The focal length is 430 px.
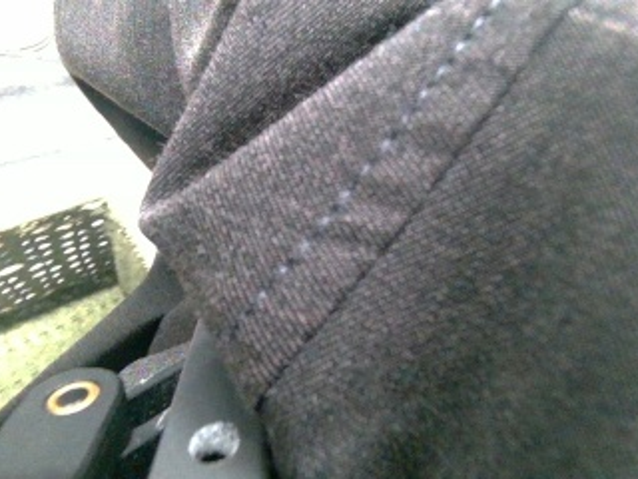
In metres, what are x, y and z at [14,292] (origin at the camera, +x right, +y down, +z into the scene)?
(-0.248, 0.043, 0.350)

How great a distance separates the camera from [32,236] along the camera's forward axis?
323 millimetres

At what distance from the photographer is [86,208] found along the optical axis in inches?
13.25

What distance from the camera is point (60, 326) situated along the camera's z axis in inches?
14.73

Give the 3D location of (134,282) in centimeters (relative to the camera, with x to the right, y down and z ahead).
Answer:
(-15.9, 3.7, 37.2)

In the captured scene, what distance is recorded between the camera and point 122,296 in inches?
15.89

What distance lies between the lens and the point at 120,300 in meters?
0.402

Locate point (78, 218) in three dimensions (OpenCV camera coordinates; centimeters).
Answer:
(-18.8, -1.6, 33.8)

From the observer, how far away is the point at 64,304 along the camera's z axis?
0.384 meters

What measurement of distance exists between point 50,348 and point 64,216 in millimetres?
119

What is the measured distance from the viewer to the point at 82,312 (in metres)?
0.386

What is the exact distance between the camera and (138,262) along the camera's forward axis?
34.2 cm

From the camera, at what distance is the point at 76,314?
0.383m
